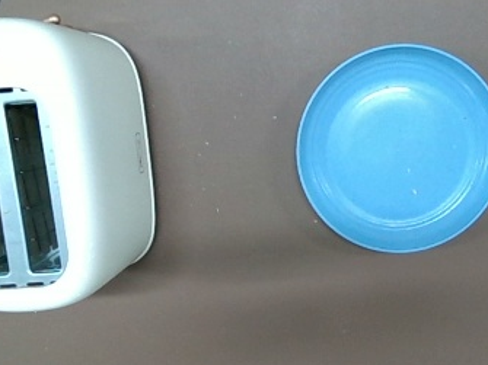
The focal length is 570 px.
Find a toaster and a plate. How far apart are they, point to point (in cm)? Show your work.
Toaster: at (28, 106), depth ≈ 42.4 cm
Plate: at (401, 147), depth ≈ 54.9 cm
Gap in the image plane ≈ 30.7 cm
Depth gap = 54.9 − 42.4 = 12.5 cm
Straight-line distance = √(gap in the image plane² + depth gap²) = √(30.7² + 12.5²) = 33.1 cm
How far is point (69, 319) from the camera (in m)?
0.61
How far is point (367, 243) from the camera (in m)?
0.56
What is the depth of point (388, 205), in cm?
55.9
